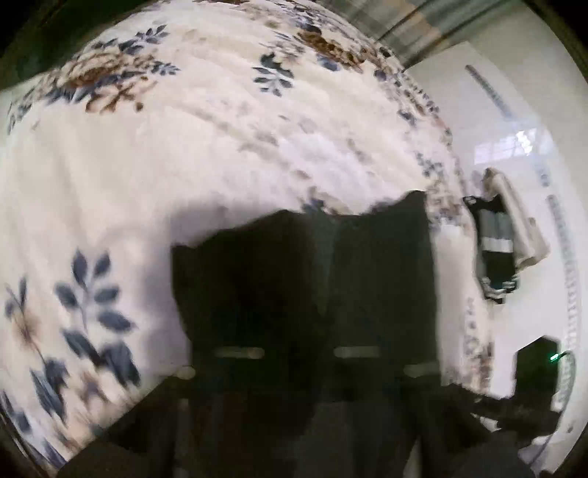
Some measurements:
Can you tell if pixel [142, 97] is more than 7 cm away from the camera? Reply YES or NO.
YES.
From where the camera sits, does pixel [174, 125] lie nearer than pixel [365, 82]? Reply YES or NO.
YES.
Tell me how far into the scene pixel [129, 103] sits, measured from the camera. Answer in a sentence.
Pixel [129, 103] is at a depth of 12.6 cm.
